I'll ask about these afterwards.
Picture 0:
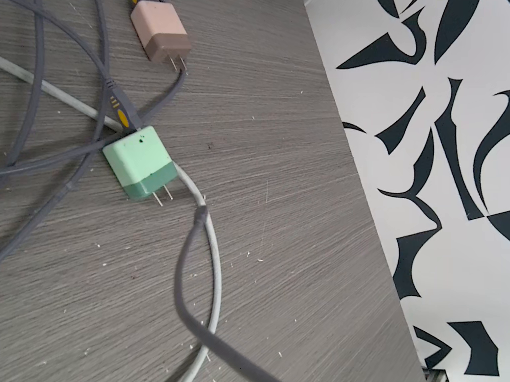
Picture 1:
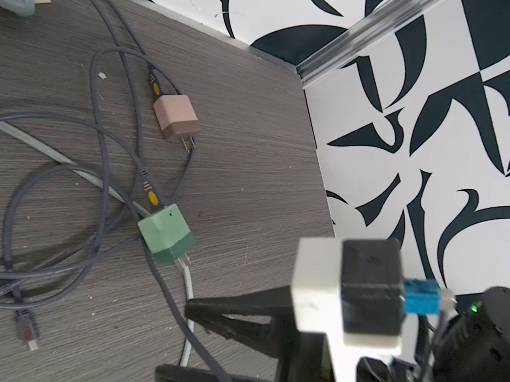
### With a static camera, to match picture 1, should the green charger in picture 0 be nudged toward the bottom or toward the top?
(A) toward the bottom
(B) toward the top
A

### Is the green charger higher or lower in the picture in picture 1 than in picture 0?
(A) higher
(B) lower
B

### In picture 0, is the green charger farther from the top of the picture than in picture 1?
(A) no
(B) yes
A

